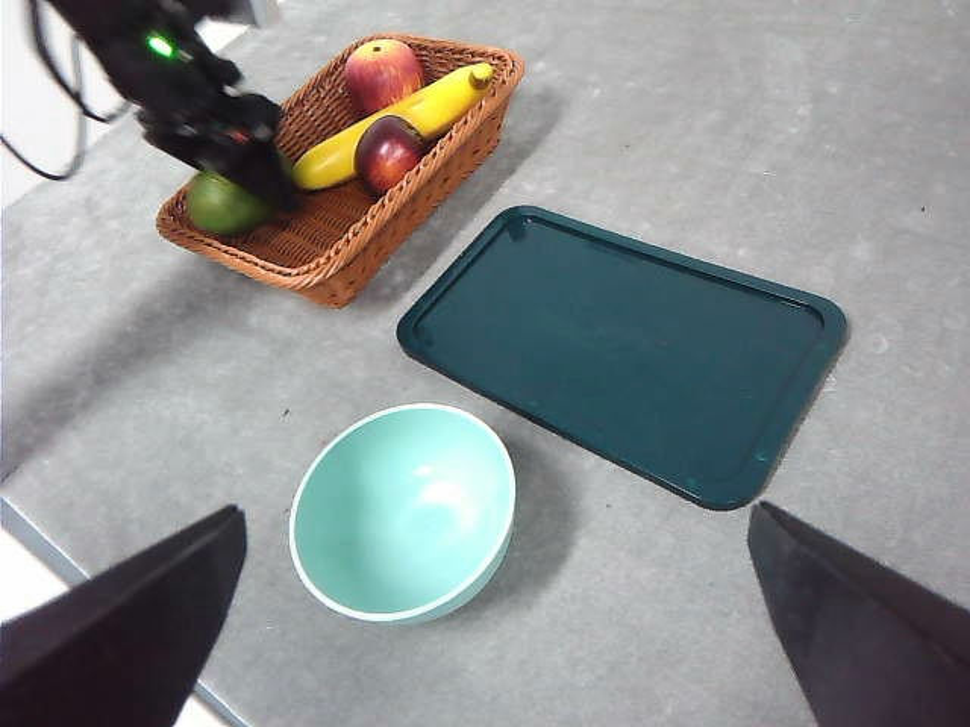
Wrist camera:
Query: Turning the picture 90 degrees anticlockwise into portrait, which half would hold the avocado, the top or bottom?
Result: Bottom.
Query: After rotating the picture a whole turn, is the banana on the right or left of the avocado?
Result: Right.
